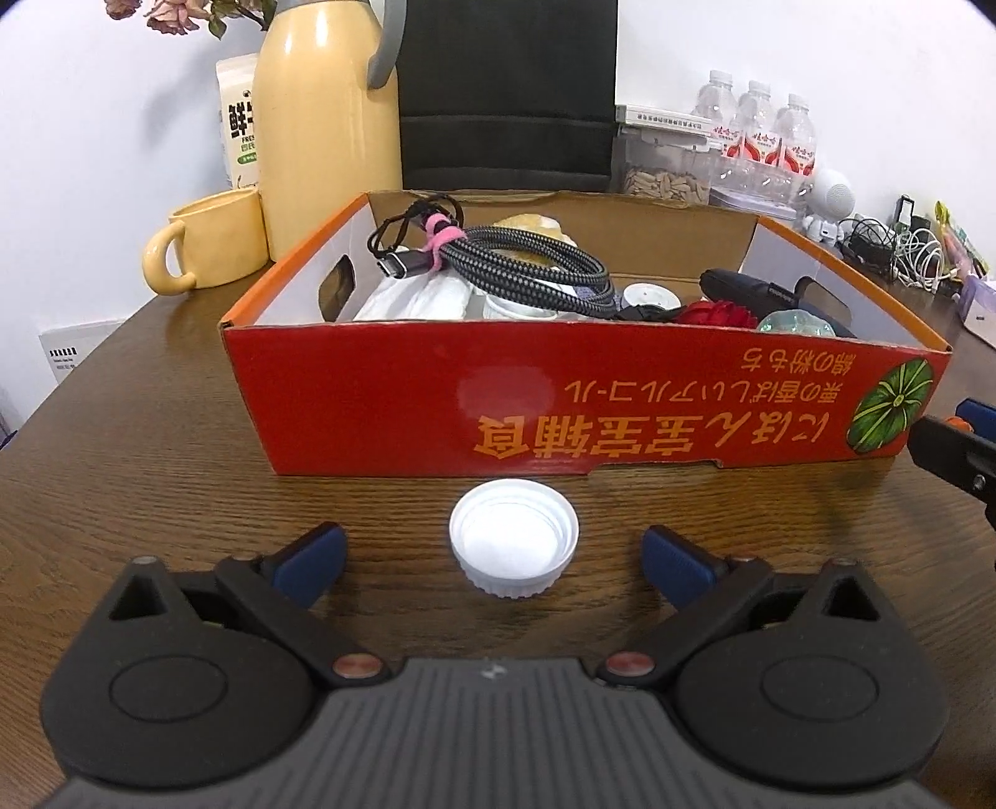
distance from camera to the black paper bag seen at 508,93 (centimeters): 41
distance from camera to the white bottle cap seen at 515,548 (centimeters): 14
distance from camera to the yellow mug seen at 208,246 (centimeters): 34
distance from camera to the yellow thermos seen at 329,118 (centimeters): 31
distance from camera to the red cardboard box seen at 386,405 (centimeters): 15
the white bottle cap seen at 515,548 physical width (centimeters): 4
